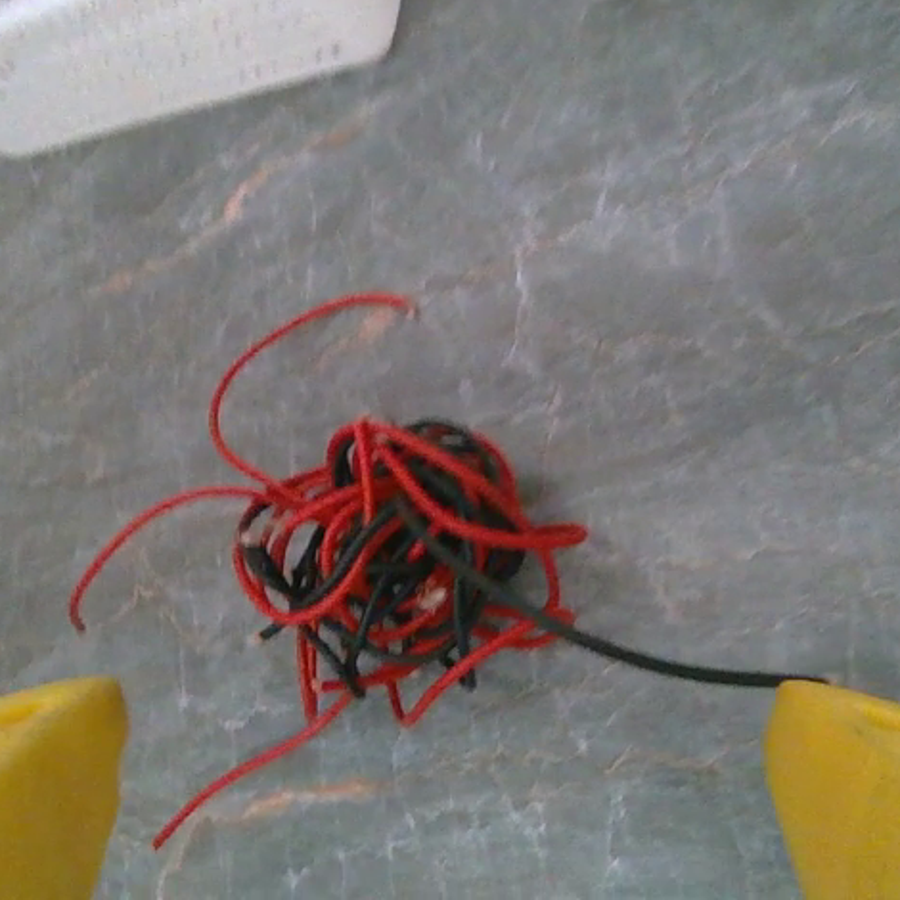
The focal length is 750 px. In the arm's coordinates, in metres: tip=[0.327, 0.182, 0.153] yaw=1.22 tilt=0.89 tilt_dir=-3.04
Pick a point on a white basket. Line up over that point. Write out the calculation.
White basket: at (20, 67)
Going straight down, the gripper lands at: (685, 697)
Error right in the picture ≈ -0.237 m
Error up in the picture ≈ 0.258 m
Picture right, in the arm's axes = (cos(yaw), sin(yaw)) = (cos(1.22), sin(1.22)) = (0.344, 0.939)
Picture up, in the arm's axes = (-sin(yaw), cos(yaw)) = (-0.939, 0.344)
Move = error right · picture right + error up · picture up = -0.237 · (0.344, 0.939) + 0.258 · (-0.939, 0.344) = (-0.324, -0.134) m
New position = tip + move = (0.327, 0.182) + (-0.324, -0.134) = (0.003, 0.048) m
Length of the move = √((-0.324)² + (-0.134)²) = 0.351 m
Lined up to begin with (within 0.02 m)? 0.351 ≥ 0.02, so no
